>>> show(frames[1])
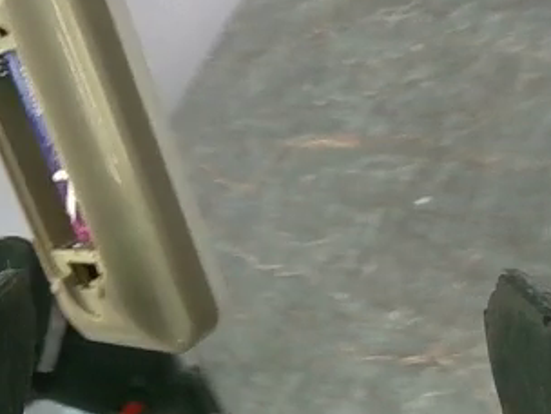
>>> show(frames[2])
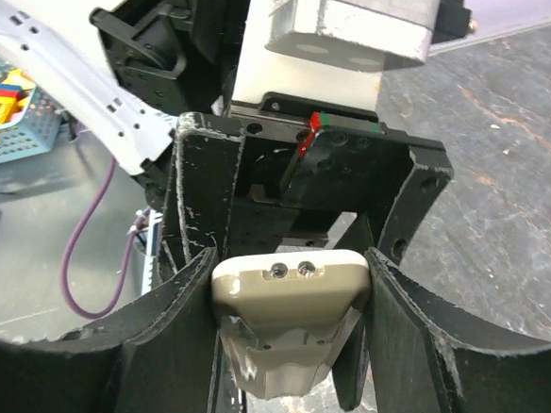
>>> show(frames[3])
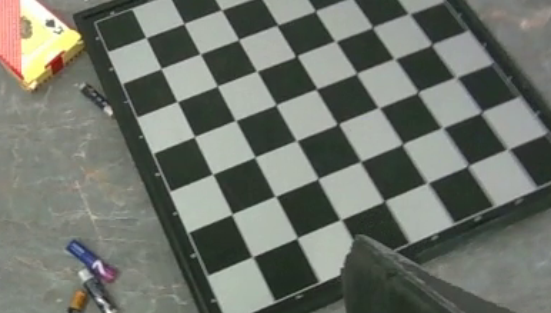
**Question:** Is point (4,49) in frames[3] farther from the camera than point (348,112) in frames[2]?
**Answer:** yep

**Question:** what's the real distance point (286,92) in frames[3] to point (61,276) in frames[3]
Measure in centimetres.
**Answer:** 22.8

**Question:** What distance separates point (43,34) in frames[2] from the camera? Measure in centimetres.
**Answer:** 38.9

